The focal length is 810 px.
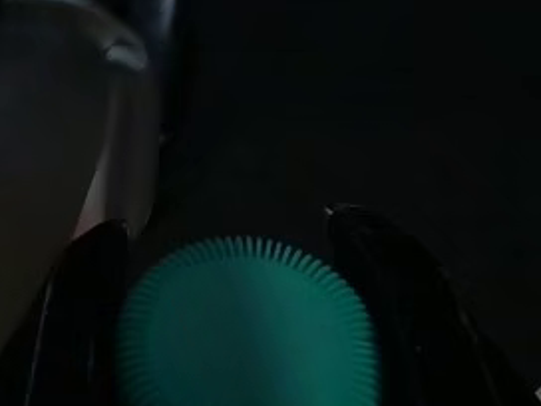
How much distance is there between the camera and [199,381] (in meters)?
0.080

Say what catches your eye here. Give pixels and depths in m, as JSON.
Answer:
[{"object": "green-capped bottle", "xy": [249, 383], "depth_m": 0.080}]

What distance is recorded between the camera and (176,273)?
86 millimetres

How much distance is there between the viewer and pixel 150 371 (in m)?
0.080

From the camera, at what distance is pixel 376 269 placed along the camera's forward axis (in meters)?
0.090

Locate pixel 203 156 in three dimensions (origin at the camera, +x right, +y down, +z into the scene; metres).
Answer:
(-0.049, -0.036, 0.592)

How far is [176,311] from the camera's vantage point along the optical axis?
84mm

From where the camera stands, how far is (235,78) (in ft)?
1.899

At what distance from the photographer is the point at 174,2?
567 mm

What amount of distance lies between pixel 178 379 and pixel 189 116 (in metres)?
0.518

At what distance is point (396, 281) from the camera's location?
8.8cm

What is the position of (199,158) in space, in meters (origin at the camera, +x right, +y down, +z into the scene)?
(-0.052, -0.034, 0.593)
